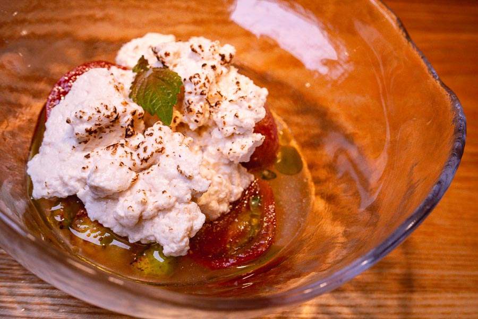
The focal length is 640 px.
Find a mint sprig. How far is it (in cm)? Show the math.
Location: (155, 90)
Opposite edges: (139, 59), (171, 120)
Size in pixels = sqrt((171 - 139)**2 + (120 - 59)**2) = 69 px
Real size ~ 2.4 cm
Depth = focal length * real size / size in pixels = 640 * 2.4 / 69 = 22.3 cm
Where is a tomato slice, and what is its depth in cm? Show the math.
Location: (238, 230)
Opposite edges: (202, 264), (273, 197)
Size in pixels = sqrt((273 - 202)**2 + (264 - 197)**2) = 98 px
Real size ~ 3.5 cm
Depth = focal length * real size / size in pixels = 640 * 3.5 / 98 = 22.9 cm
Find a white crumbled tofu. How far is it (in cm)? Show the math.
Location: (159, 152)
Opposite edges: (35, 197), (267, 93)
Size in pixels = sqrt((267 - 35)**2 + (197 - 93)**2) = 254 px
Real size ~ 8.6 cm
Depth = focal length * real size / size in pixels = 640 * 8.6 / 254 = 21.7 cm
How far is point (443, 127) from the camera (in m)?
0.216
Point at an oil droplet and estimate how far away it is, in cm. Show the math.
Location: (288, 160)
Opposite edges: (284, 145), (292, 174)
Size in pixels = sqrt((292 - 284)**2 + (174 - 145)**2) = 30 px
Real size ~ 1.2 cm
Depth = focal length * real size / size in pixels = 640 * 1.2 / 30 = 25.6 cm
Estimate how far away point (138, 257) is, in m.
0.215
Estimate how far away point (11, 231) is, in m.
0.178
